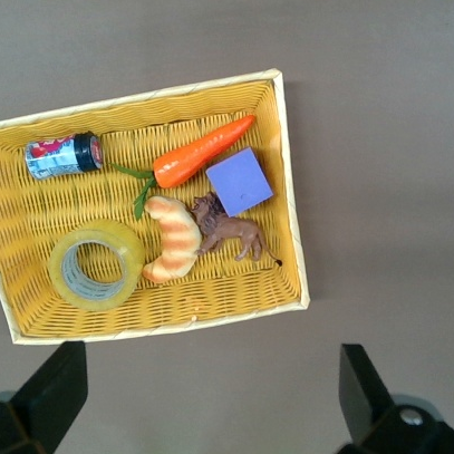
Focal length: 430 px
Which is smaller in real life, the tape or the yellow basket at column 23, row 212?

The tape

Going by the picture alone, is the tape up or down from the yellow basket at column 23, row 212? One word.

Down

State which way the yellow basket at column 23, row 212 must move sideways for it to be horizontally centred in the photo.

Right

